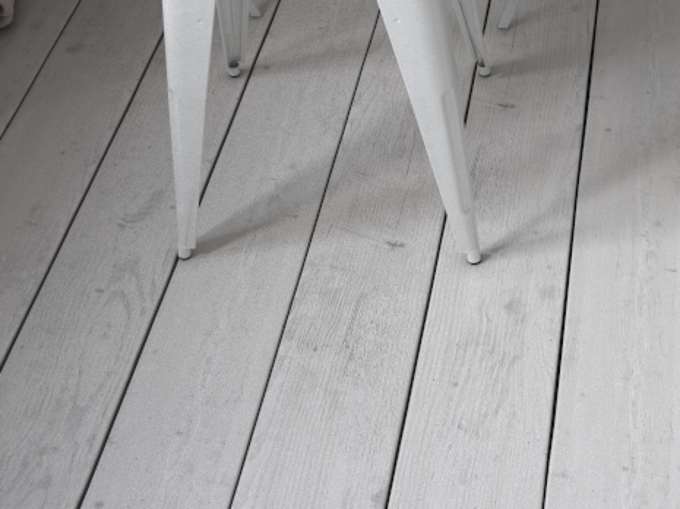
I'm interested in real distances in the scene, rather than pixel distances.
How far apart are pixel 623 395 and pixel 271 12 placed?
3.09 feet

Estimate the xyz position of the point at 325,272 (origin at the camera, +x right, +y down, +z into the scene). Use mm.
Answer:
(-19, 24, 1712)

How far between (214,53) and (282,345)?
24.8 inches

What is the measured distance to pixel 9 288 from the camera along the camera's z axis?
1748 mm

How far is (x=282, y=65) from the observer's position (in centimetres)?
203

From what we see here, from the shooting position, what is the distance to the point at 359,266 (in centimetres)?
171

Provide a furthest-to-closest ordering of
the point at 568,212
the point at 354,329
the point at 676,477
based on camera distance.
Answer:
1. the point at 568,212
2. the point at 354,329
3. the point at 676,477

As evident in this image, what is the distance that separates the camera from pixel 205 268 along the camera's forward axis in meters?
1.74

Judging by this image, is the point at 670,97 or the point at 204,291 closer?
the point at 204,291

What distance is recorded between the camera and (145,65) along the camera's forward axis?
6.77 ft

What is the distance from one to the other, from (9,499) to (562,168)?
0.85 meters

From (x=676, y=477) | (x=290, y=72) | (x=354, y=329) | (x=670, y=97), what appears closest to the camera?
(x=676, y=477)

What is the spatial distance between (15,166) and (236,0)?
0.41m

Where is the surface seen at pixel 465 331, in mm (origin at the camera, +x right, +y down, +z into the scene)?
(157, 96, 1619)

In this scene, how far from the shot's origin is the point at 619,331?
1.59 m

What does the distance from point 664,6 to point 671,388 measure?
0.77 meters

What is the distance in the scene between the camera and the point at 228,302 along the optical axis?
5.55ft

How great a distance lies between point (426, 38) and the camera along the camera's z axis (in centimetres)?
148

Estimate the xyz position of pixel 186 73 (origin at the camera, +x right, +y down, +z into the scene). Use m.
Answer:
(-0.18, -0.22, 1.55)

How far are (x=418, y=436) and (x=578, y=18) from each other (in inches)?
33.0

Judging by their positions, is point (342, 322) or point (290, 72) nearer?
point (342, 322)

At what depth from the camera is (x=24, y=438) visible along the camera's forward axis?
1.57 metres
